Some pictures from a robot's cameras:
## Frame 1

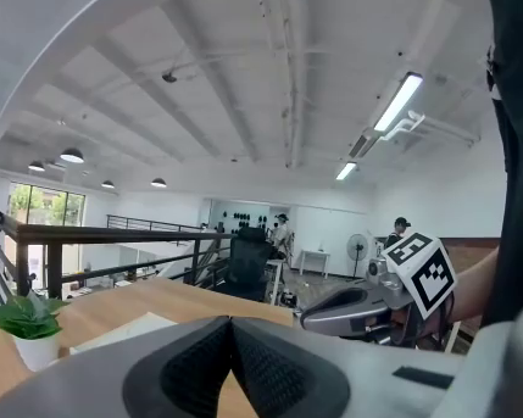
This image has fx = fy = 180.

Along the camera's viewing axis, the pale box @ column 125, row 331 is 1.0 feet out.
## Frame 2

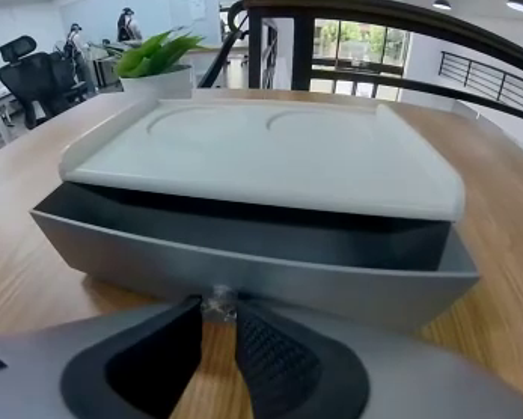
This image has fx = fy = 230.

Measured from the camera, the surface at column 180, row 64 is 0.9 feet away.
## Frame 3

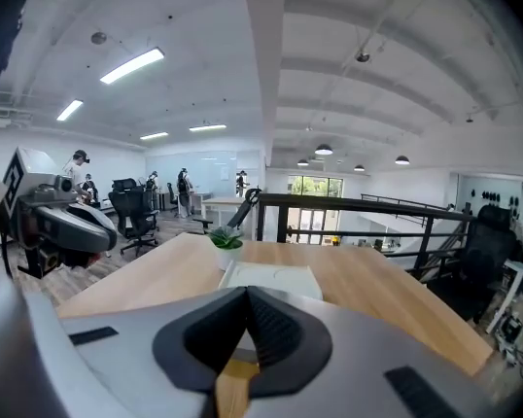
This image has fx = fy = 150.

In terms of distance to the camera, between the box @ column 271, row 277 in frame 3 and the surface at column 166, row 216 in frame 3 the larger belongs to the surface at column 166, row 216 in frame 3.
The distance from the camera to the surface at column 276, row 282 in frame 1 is 8.4 feet.
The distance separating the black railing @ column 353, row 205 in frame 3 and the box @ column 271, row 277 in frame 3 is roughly 2.7 feet.
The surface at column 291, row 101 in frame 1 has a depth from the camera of 9.9 feet.
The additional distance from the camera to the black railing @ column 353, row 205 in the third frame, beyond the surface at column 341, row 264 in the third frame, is 1.1 feet.
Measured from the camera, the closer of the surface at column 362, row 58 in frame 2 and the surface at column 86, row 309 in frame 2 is the surface at column 86, row 309 in frame 2.
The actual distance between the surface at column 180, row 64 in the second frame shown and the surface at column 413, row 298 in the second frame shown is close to 1.1 feet.
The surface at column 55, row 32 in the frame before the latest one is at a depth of 9.8 feet.
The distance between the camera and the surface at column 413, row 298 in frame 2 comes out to 0.4 feet.
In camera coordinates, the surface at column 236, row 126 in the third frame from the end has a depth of 13.8 feet.
